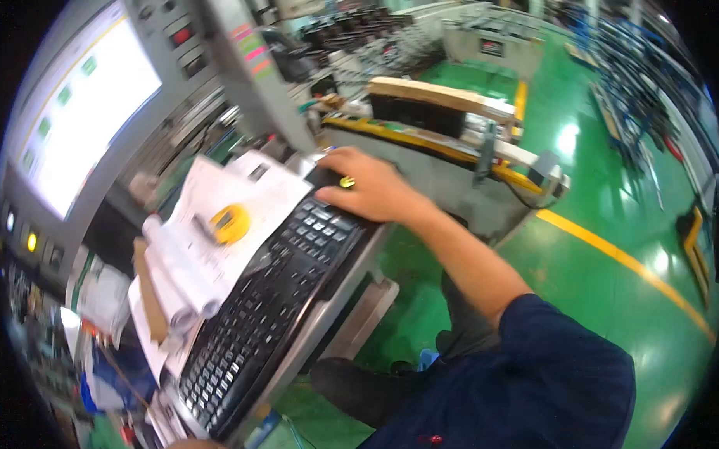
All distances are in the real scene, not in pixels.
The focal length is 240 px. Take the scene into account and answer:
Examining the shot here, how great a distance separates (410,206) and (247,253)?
260mm

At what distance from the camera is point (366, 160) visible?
1.140 feet

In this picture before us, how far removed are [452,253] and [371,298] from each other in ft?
3.136

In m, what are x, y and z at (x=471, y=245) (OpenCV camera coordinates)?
(0.159, 0.029, 0.313)

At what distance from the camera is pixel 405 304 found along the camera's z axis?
1.291m

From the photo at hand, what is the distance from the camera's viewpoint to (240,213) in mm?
364

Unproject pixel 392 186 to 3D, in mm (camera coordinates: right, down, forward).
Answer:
(47, -54, 335)

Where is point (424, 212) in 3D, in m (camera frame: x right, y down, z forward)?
(0.089, -0.017, 0.321)

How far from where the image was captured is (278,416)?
109.3 cm

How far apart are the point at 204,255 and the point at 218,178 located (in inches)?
6.22

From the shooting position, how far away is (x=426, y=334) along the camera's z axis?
49.38 inches

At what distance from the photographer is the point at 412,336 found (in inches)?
48.13

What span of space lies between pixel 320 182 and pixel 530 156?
884 millimetres

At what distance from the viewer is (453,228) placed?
0.315m

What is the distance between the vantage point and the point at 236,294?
31.7 cm

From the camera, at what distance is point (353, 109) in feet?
3.761
